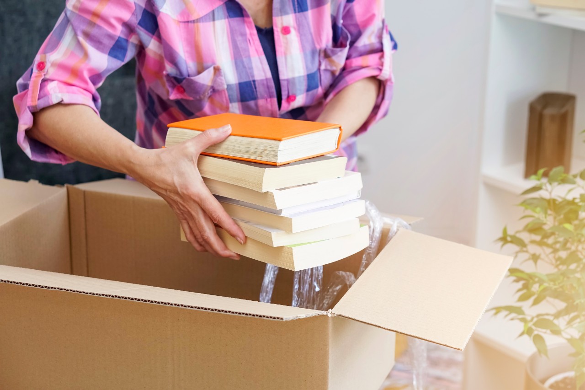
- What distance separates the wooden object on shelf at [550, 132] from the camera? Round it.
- roughly 1.9 metres
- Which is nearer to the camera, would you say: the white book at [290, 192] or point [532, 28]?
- the white book at [290, 192]
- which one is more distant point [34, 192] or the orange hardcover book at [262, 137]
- point [34, 192]
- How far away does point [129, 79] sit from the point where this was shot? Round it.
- roughly 1.9 metres
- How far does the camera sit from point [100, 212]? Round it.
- roughly 1.5 metres
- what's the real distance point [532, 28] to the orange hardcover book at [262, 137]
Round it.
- roughly 1.1 metres
